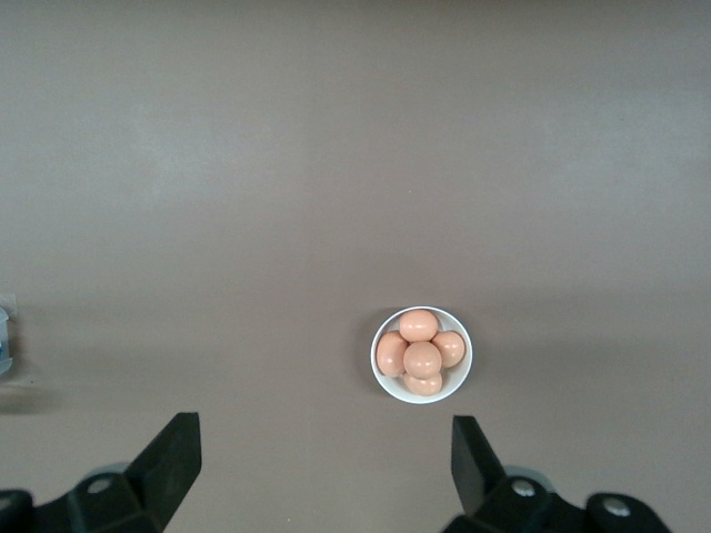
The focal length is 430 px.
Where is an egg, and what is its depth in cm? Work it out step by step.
Pixel: (418, 324)
Endpoints: (399, 325), (438, 325)
Apparent size = 438 - 399 = 39 px
Real size ≈ 4.6 cm
Depth = focal length · real size / apparent size = 430 · 4.6 / 39 = 50.7 cm
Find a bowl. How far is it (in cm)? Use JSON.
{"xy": [452, 376], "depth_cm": 51.5}
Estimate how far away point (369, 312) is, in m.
0.543
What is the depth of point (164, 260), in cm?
53.6
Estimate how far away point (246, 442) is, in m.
0.570
